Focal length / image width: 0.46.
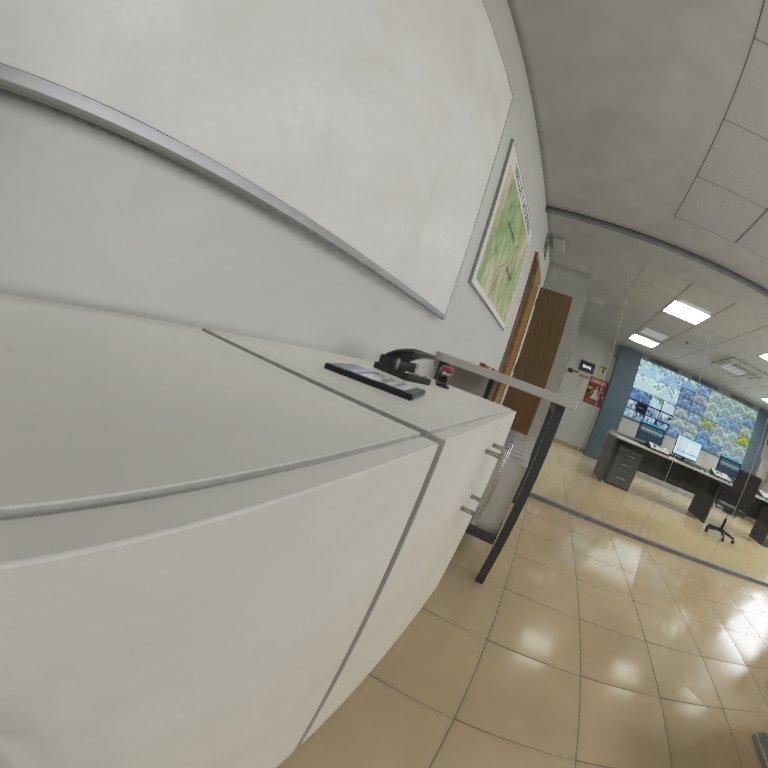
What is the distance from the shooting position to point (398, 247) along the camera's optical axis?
874 millimetres

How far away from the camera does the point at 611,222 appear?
8.220 feet

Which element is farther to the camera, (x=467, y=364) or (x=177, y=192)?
(x=467, y=364)

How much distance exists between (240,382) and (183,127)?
1.191ft

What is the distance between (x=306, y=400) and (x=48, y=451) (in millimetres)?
218

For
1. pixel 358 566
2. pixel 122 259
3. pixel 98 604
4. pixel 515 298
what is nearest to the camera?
pixel 98 604

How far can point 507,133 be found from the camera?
1352 millimetres

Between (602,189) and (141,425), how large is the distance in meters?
3.12

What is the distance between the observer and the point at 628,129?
1.36 m

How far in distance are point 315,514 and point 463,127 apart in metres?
1.23

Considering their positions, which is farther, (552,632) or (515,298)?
(515,298)

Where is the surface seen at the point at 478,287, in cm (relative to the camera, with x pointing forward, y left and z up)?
(163.3, -46.2, 47.2)

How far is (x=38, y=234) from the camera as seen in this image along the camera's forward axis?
237 mm

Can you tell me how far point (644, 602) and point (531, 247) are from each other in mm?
2766

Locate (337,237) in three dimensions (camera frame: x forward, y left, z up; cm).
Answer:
(66.9, 9.5, 29.8)

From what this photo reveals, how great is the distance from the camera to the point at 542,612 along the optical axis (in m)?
1.19

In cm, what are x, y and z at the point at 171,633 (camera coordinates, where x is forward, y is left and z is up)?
(9.1, 7.9, -9.3)

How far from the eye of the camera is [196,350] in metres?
0.33

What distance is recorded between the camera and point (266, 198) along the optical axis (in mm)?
488

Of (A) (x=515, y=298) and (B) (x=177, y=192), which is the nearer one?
(B) (x=177, y=192)

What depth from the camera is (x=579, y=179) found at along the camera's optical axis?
7.042 feet

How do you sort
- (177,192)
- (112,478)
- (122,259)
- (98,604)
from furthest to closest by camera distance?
(177,192) → (122,259) → (112,478) → (98,604)

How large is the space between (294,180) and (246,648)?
2.032 ft
